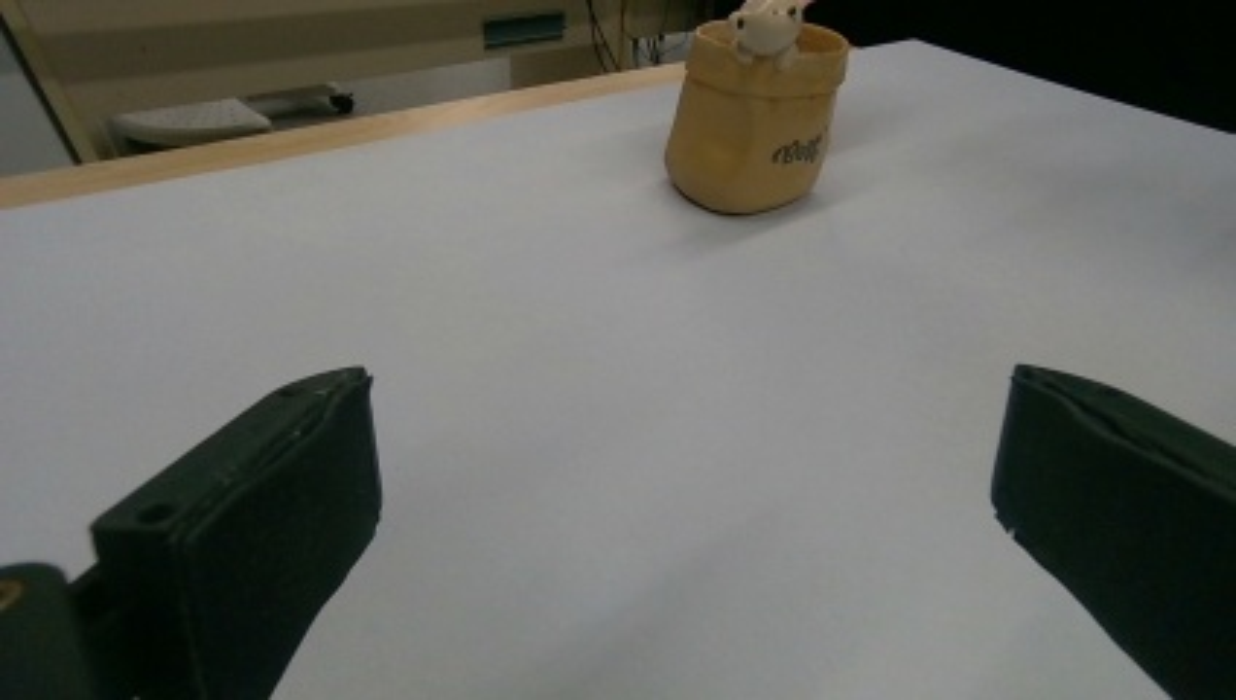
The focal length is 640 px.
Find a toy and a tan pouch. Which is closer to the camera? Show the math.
Toy: at (762, 30), depth ≈ 26.4 cm
Tan pouch: at (753, 118), depth ≈ 29.4 cm
Comparison: 26.4 < 29.4
Answer: toy
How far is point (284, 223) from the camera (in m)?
0.300
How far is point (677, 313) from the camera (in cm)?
26.0
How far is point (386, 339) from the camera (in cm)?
23.8
